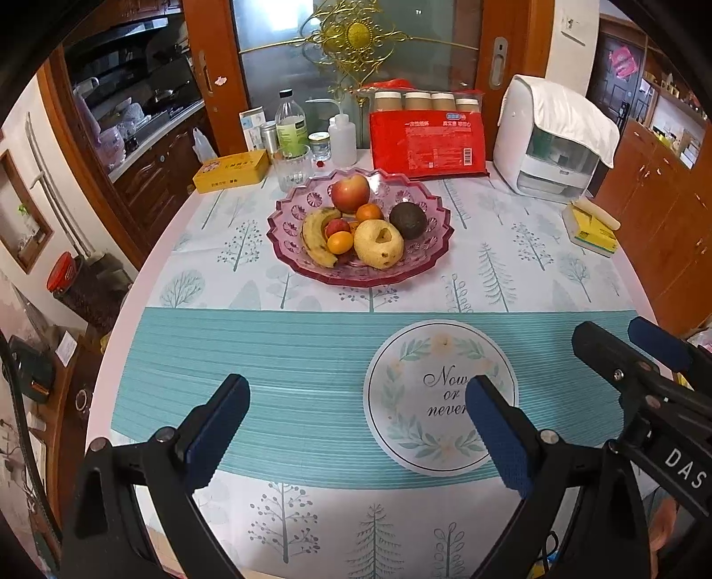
Depth of the surface at column 363, row 193 from the viewer in cm? Return JSON. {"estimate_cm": 42.3}
Quick one: the surface at column 510, row 253 or the surface at column 485, row 305, which is farther out from the camera? Return JSON. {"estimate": "surface at column 510, row 253"}
Is the surface at column 426, row 530 at a shallower depth than the surface at column 584, row 358? Return JSON. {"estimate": false}
What is the distance between the camera and the surface at column 206, row 199 in cm? Return JSON. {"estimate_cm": 56.5}
Let me check the distance from the surface at column 363, row 193 to the surface at column 387, row 469. In cm, please. Return JSON. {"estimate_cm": 39.9}
